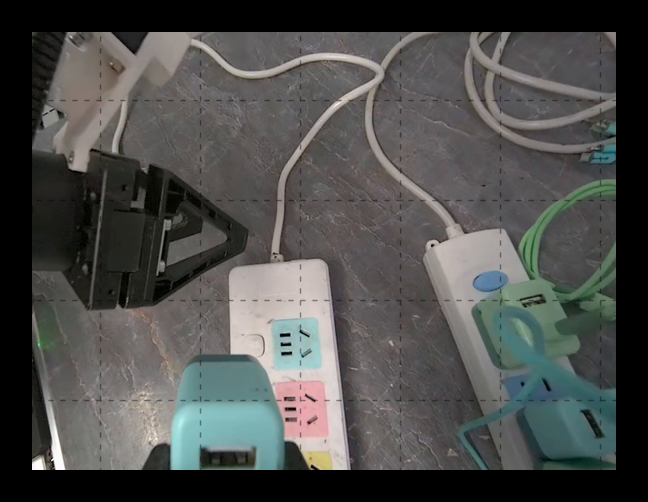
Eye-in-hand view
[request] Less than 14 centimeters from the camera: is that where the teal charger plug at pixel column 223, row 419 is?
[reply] yes
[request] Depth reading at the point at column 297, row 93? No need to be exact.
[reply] 38 centimeters
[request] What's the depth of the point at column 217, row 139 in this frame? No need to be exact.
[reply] 36 centimeters
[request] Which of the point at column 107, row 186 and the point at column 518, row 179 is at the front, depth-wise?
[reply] the point at column 107, row 186
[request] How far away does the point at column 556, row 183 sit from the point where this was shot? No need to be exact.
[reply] 35 centimeters
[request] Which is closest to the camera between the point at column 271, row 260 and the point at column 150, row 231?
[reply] the point at column 150, row 231
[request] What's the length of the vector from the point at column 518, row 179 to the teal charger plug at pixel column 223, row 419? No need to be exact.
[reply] 34 centimeters
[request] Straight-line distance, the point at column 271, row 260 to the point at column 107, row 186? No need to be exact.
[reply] 18 centimeters
